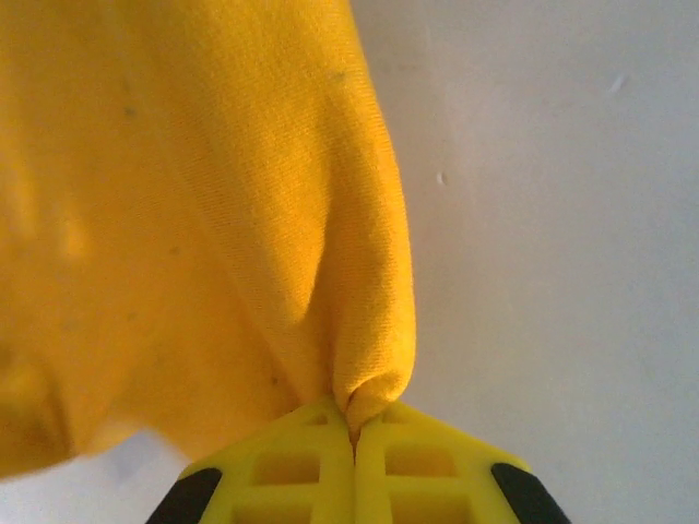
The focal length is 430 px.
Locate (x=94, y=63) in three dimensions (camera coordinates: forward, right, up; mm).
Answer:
(101, -61, 47)

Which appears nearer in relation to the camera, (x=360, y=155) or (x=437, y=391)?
(x=360, y=155)

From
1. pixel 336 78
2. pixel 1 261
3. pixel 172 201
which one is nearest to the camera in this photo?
pixel 336 78

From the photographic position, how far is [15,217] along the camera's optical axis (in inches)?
4.86

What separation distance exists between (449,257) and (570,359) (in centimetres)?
3.4

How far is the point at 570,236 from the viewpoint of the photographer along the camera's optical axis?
0.09m

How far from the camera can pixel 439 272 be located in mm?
100

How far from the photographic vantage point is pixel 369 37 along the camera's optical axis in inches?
3.55

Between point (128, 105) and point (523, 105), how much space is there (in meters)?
0.09

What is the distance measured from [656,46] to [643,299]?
0.149 feet

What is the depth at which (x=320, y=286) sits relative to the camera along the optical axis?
0.296 ft

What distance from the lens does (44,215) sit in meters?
0.12

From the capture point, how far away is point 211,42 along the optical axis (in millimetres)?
78

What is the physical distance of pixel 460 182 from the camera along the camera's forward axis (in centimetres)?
9.2

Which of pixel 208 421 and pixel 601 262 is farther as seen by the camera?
pixel 208 421

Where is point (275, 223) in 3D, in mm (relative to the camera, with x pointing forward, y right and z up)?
(86, -15, 8)

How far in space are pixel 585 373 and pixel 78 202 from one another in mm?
136
